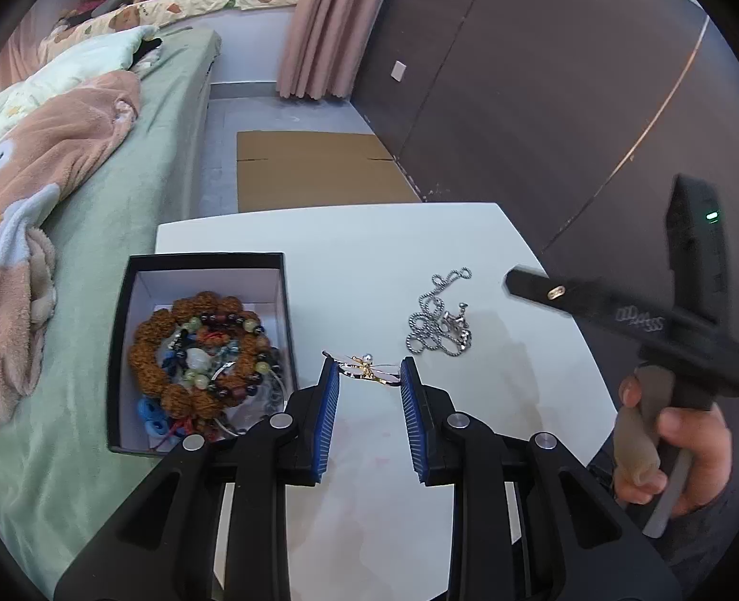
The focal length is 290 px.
[request] Using depth, how far is the surface at [304, 494] from the surface at [262, 396]? [mm]
[reply] 72 mm
[request] The surface at [259, 434] — depth? [mm]
[reply] 69 mm
[request] how much further is the surface at [217, 66] than the surface at [258, 440] from the cam
[mm]
[reply] 961 mm
[request] When you look at this picture and think about how far things are from the camera, which would you say is nearer, the surface at [531, 289] or the surface at [389, 69]?
[reply] the surface at [531, 289]
[request] Where along the depth axis is the surface at [262, 396], counting from the camera? [mm]
[reply] 178 mm
